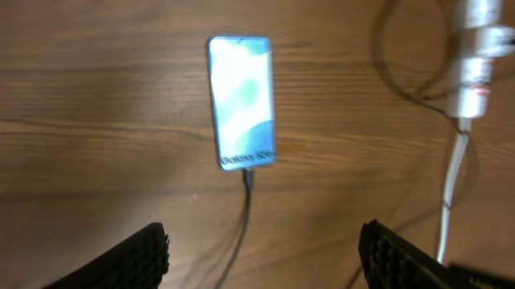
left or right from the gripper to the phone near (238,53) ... left
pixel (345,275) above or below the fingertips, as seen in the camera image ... below
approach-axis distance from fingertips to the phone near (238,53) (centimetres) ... 24.9
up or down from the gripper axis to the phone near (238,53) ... up
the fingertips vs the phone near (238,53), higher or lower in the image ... lower
